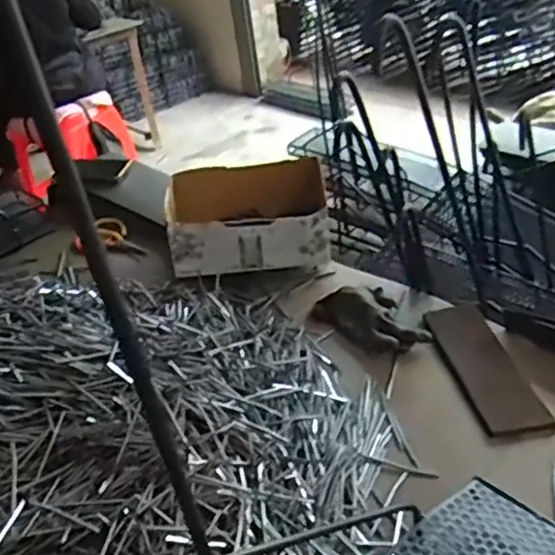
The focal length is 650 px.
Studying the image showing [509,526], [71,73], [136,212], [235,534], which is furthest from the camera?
[71,73]

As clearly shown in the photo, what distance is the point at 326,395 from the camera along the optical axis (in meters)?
0.858

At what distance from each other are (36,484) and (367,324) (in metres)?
0.494

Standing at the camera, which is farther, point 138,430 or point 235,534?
point 138,430

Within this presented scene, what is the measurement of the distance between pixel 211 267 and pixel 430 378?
41.4 centimetres

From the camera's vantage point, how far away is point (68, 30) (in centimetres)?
213.4

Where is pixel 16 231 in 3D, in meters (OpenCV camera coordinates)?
(-0.530, -0.093, 1.328)

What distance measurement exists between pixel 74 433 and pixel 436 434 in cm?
44.8

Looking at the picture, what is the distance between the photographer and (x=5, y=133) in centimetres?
231.5

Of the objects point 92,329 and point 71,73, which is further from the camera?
point 71,73

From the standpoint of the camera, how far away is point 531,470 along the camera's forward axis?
73.2 cm

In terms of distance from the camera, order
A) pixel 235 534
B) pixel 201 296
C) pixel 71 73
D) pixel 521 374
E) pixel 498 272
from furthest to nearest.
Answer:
pixel 71 73, pixel 498 272, pixel 201 296, pixel 521 374, pixel 235 534

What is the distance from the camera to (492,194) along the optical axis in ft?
3.507

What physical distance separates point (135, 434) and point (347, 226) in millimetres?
1375

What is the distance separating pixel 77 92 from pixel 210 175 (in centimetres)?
120.4

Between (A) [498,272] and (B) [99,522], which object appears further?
(A) [498,272]

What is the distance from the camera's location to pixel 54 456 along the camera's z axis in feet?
2.548

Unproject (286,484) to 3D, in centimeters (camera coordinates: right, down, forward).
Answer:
(1.0, 23.8, 74.0)

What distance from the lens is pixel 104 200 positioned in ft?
4.393

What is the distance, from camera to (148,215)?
1326mm

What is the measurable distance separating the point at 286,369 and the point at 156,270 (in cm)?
38.7

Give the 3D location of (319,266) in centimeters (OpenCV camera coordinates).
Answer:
(7.5, -1.9, 115.1)

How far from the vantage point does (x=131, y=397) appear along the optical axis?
2.633 feet
